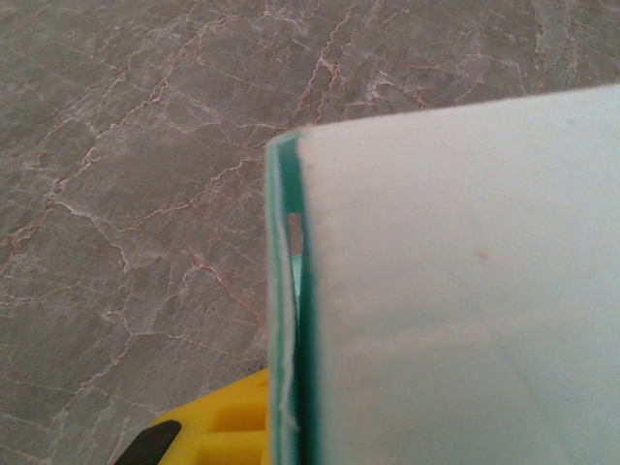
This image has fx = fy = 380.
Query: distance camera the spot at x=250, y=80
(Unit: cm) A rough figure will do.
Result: 18 centimeters
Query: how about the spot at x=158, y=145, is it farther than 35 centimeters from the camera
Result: No
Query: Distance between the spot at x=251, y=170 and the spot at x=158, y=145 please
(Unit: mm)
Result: 40 millimeters
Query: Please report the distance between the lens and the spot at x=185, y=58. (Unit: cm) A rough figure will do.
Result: 18 centimeters
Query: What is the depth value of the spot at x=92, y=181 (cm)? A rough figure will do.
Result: 15 centimeters
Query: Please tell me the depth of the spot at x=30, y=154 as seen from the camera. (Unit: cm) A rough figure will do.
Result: 15 centimeters
